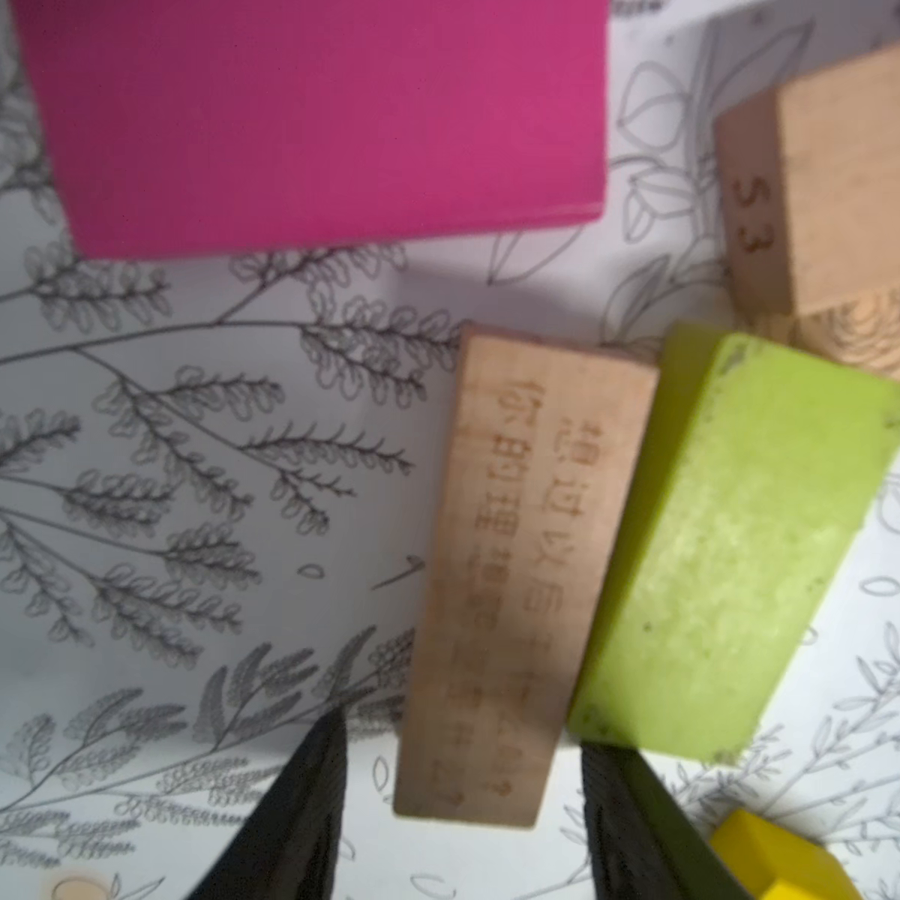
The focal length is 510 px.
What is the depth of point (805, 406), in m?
0.07
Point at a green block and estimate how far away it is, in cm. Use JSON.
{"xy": [772, 436], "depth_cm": 6.5}
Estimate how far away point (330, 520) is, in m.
0.08
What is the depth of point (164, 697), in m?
0.09
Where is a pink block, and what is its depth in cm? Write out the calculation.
Position in the image: (247, 123)
Opposite edges: (44, 128), (604, 128)
Span in the image = 604 − 44 = 560 px
Real span ≈ 5.9 cm
Depth = focal length × real span / span in the image = 510 × 5.9 / 560 = 5.4 cm
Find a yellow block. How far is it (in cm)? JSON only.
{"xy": [782, 867], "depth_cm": 9.5}
